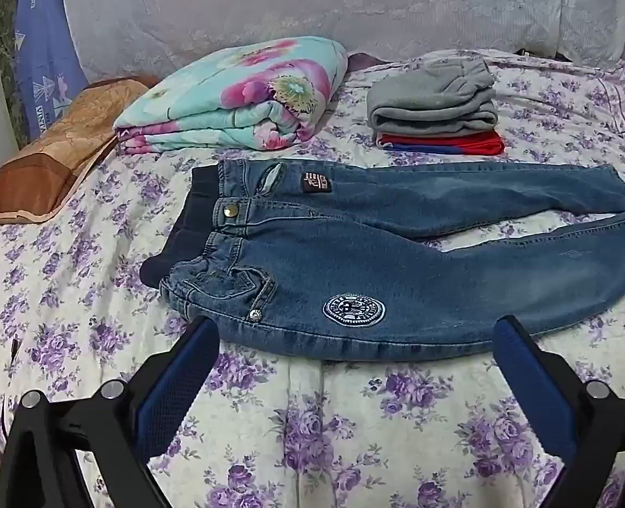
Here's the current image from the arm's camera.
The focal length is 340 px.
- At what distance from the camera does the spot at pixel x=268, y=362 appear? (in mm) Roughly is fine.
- 262 mm
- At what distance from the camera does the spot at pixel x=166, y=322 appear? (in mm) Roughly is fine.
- 303 mm
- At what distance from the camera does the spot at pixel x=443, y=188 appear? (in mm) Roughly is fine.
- 378 mm
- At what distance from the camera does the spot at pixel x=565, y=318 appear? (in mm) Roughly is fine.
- 234 mm
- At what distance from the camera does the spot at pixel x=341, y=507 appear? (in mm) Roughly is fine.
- 177 mm
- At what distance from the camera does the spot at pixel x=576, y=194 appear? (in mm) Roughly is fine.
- 362 mm
